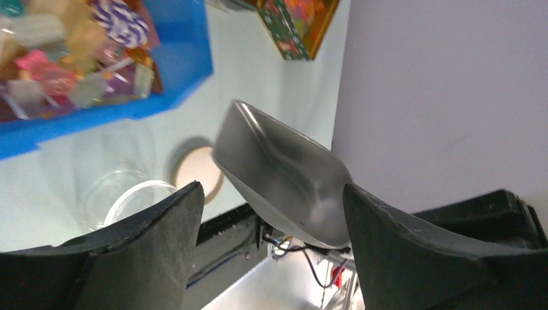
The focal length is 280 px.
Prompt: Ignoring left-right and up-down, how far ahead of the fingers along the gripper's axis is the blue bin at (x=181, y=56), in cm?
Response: approx. 12.0 centimetres

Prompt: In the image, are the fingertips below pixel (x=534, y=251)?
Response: no

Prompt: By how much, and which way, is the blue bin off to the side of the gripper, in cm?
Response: left: 7.2 centimetres

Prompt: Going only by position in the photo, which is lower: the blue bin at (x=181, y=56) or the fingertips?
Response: the fingertips

